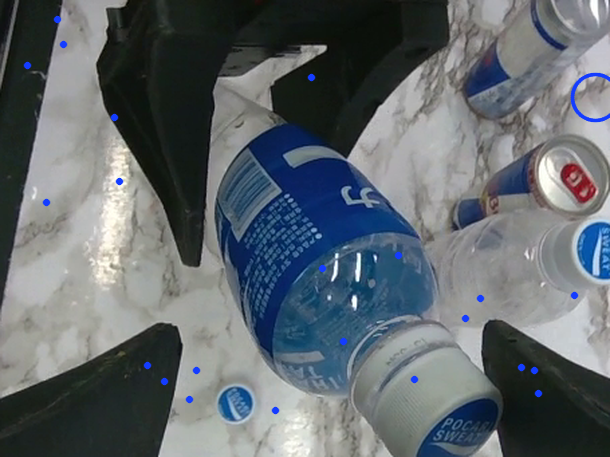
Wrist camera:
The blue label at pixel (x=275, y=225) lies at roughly 6.2 inches from the camera.
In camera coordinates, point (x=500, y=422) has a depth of 4.8 inches.
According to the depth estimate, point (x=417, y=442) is 4.4 inches from the camera.
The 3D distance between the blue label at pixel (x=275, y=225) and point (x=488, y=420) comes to 3.2 inches.
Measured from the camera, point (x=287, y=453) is 15.0 inches away.
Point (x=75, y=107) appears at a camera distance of 16.3 inches.
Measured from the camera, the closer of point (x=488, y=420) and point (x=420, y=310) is point (x=488, y=420).
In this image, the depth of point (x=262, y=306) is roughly 6.0 inches.
